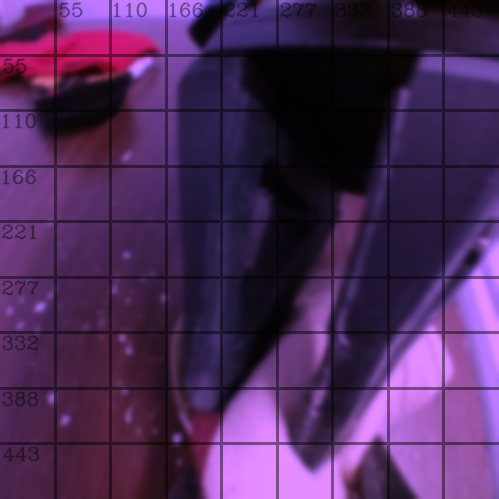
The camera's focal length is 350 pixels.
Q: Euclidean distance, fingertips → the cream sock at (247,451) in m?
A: 0.045
